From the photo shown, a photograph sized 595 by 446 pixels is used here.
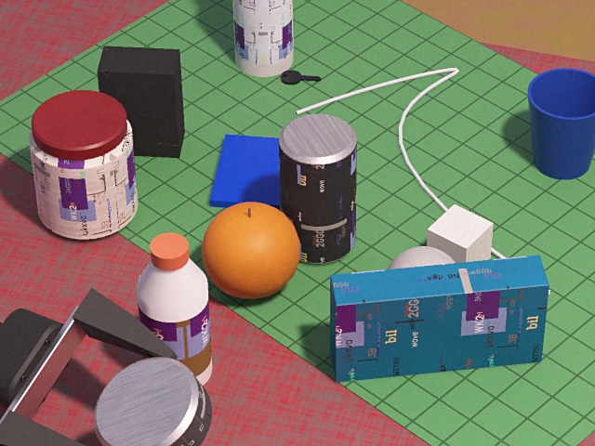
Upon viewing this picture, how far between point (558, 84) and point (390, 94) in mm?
177

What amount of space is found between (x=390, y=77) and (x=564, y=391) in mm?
437

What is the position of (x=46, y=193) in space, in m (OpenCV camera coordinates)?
(-0.220, -0.026, 1.760)

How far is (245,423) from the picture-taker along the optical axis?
1.624 meters

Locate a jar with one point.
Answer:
(83,164)

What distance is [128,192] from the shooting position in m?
1.775

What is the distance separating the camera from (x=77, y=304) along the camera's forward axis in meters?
1.728

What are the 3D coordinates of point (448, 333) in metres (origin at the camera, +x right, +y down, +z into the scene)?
(0.122, 0.089, 1.632)

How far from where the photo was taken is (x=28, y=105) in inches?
75.97

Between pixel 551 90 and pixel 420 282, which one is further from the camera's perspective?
pixel 551 90

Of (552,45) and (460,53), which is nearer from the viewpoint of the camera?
(460,53)

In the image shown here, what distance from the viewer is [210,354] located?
5.417ft

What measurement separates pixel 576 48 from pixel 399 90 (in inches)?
46.43

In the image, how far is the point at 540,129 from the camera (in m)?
1.806

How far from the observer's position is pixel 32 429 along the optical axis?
1521mm

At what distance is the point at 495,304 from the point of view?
1.616 m

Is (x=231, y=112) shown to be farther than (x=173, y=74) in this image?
Yes

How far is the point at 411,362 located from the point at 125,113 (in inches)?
13.22

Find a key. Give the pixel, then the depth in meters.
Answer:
[297,77], 1.952 meters
